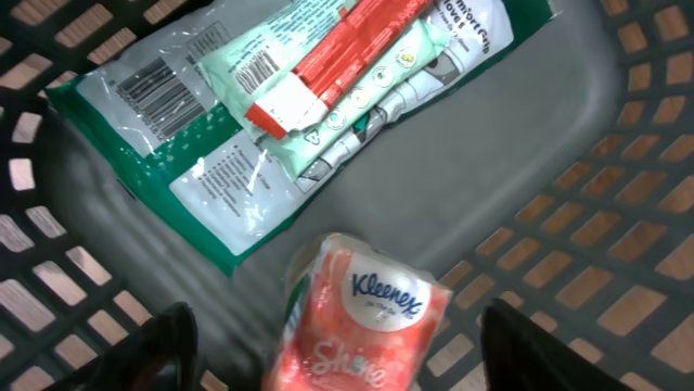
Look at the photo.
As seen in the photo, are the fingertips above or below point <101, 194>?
below
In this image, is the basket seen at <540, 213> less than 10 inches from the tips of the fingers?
yes
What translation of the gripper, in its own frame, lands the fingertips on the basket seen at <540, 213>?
5.1 inches right, then 1.6 inches down, then 5.3 inches forward
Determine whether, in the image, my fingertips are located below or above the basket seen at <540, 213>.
below
